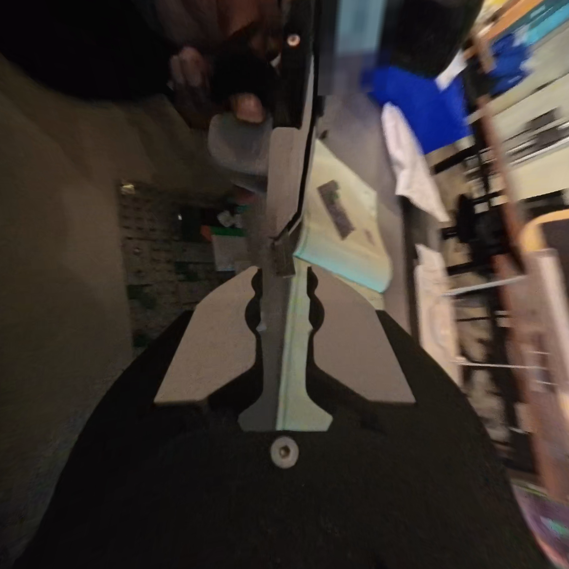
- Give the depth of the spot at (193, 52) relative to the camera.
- Its depth is about 13.4 centimetres.
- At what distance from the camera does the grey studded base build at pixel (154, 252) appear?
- Close to 17.8 centimetres.
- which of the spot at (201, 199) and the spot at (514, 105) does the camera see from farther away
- The spot at (514, 105) is the more distant one.
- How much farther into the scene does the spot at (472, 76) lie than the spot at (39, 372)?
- That's about 279.0 centimetres.
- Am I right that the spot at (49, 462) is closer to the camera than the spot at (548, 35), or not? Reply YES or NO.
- YES
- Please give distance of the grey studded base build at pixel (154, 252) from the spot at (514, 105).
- They're about 595.4 centimetres apart.
